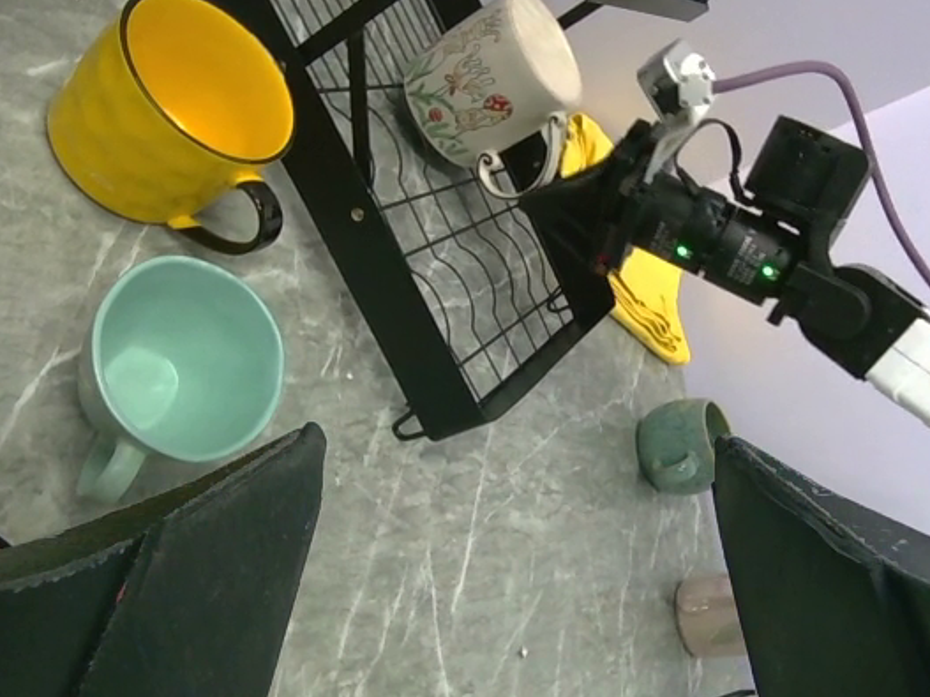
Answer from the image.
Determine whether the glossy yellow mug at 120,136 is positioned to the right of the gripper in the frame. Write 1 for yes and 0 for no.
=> 0
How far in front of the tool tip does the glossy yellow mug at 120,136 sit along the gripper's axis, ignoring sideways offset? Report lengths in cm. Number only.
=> 19.3
